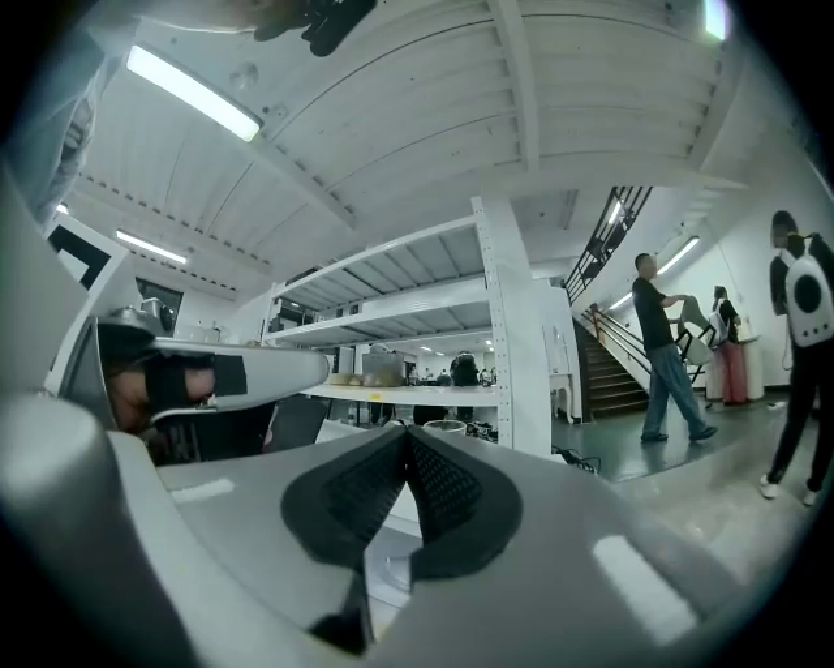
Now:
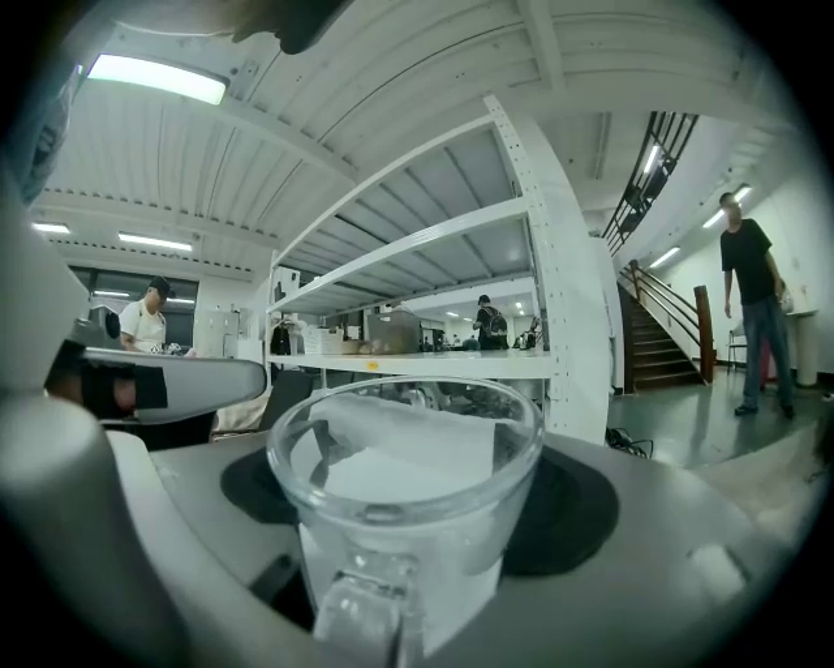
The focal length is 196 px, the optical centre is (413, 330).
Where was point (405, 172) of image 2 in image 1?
[406, 248]
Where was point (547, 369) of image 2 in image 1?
[496, 400]
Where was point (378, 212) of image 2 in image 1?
[378, 270]
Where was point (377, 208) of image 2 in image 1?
[378, 267]
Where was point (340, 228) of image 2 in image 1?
[344, 278]
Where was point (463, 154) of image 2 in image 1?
[450, 239]
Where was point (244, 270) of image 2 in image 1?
[229, 289]
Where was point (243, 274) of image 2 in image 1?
[227, 292]
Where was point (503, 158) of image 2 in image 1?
[479, 243]
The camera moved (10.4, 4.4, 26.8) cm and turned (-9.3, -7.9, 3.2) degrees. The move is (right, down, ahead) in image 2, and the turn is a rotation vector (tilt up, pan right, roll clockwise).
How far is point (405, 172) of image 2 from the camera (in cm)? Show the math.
Same point in image 1: (406, 248)
Lens distortion: too large to triangulate
Estimated depth ≈ 74.7 cm
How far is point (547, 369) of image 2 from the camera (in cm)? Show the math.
Same point in image 1: (496, 400)
Lens distortion: too large to triangulate
Estimated depth ≈ 38.9 cm
